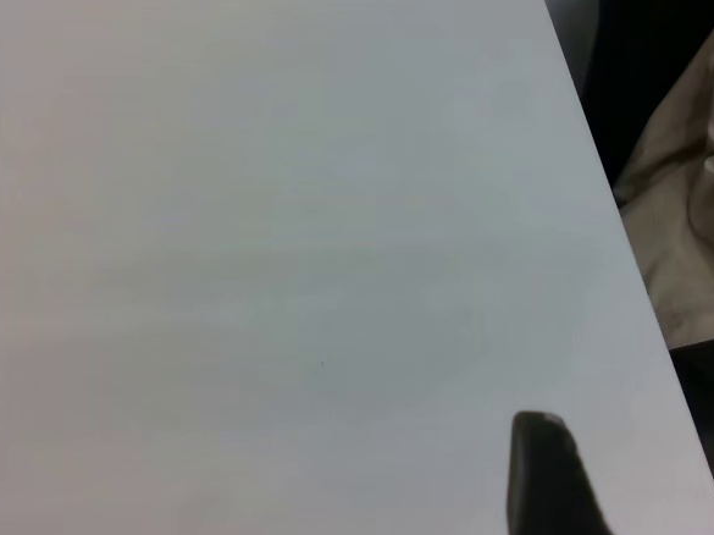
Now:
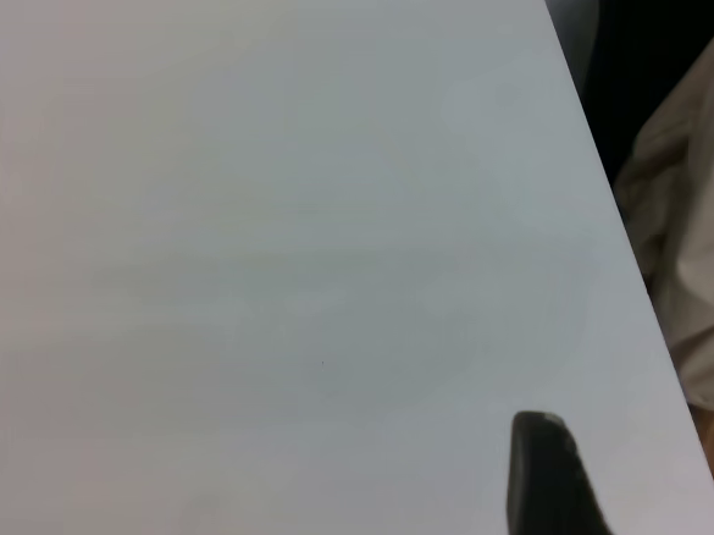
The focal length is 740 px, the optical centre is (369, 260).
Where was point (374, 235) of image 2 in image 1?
[373, 236]
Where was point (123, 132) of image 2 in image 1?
[123, 134]
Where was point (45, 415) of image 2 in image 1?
[46, 417]
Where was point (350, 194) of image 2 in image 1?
[350, 195]
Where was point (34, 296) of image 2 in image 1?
[34, 297]
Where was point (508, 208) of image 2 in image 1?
[507, 208]
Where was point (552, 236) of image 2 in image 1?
[551, 236]
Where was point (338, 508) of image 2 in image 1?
[338, 509]
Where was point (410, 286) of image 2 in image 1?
[410, 287]
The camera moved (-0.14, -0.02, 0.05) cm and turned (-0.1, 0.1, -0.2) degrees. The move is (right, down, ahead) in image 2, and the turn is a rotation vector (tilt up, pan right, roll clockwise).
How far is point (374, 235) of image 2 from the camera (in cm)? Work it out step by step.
Match in image 1: (373, 236)
Lens distortion: small
Corrected for the turn = (373, 236) rotated by (0.1, -0.1, 0.2) degrees = (372, 235)
Shift in x = 372 − 374 = -2 px, too small to triangulate
Depth ≈ 56.8 cm
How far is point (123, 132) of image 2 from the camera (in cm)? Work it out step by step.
Match in image 1: (123, 134)
Lens distortion: small
Corrected for the turn = (123, 134) rotated by (0.1, -0.1, 0.2) degrees = (122, 132)
Shift in x = 122 − 123 = -1 px, too small to triangulate
Depth ≈ 60.7 cm
